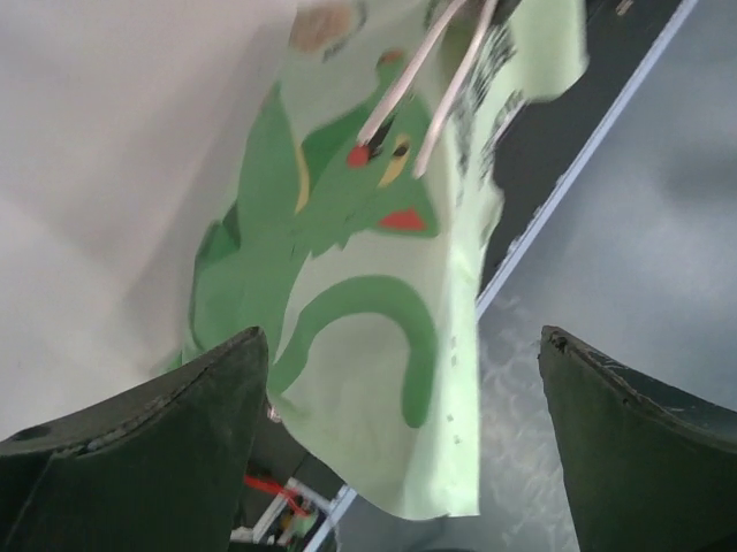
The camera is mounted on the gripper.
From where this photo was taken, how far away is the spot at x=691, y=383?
Somewhere near 42.1 cm.
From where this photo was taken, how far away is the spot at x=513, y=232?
Somewhere near 35.5 cm.
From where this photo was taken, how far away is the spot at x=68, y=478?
Somewhere near 6.4 cm.
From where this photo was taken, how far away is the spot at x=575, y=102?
Somewhere near 36.5 cm.
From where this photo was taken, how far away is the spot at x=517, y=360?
Somewhere near 36.3 cm.
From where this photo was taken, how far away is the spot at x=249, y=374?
Somewhere near 13.2 cm.
